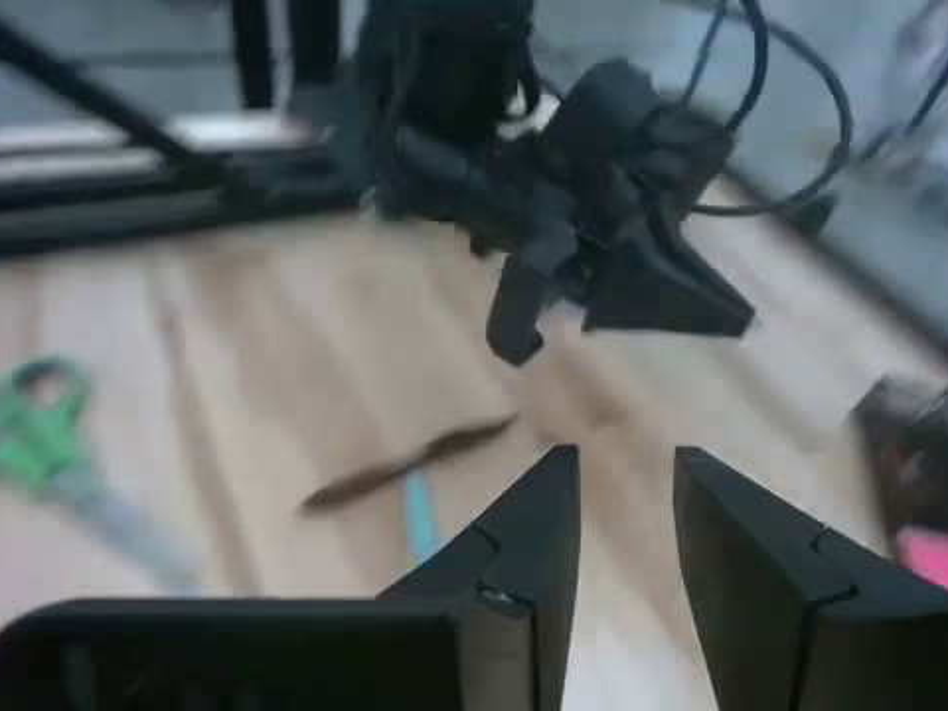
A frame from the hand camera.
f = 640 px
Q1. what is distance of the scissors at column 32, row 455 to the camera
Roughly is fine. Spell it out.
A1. Thirty-four centimetres

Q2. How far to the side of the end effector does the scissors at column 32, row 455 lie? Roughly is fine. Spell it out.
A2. Thirty centimetres left

